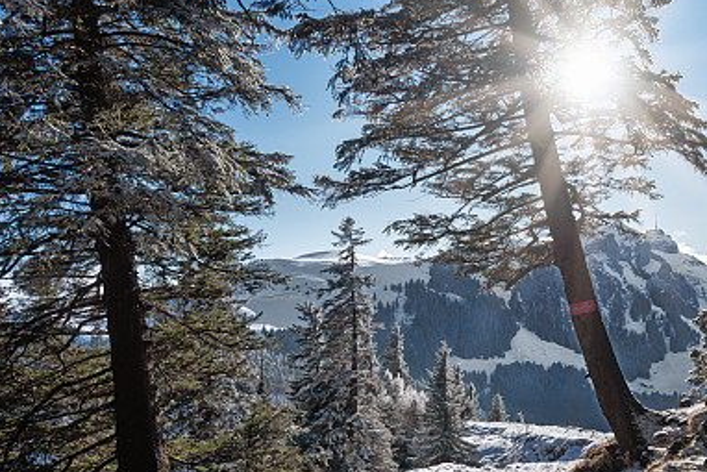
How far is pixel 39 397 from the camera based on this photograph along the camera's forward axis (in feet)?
28.8

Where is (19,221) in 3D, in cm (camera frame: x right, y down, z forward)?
(-335, -4, 632)

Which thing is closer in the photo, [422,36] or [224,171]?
[224,171]

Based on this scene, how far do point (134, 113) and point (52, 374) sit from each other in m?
4.46

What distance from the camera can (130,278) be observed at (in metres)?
7.60

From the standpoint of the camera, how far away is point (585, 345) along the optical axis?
27.1 ft

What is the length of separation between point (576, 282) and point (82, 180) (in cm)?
690

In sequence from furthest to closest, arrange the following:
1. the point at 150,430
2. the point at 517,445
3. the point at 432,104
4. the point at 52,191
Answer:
the point at 517,445 > the point at 432,104 > the point at 150,430 > the point at 52,191

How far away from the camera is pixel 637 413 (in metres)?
7.99

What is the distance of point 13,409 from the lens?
8609mm

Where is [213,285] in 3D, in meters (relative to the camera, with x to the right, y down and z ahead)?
(-2.13, 0.93, 9.15)

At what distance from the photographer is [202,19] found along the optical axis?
22.4 ft

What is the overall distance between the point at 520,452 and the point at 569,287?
39.7 metres

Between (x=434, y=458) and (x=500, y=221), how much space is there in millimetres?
30359

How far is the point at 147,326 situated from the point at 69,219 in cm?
287

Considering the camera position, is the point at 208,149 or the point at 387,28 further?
the point at 387,28

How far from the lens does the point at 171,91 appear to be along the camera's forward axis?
7.55 m

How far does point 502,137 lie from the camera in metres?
8.98

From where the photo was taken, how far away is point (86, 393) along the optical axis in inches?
350

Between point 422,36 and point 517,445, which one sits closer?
point 422,36

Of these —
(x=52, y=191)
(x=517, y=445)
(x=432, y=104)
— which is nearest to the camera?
(x=52, y=191)

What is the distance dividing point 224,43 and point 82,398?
5502mm

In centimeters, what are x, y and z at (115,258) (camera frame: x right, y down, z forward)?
(-294, 41, 755)
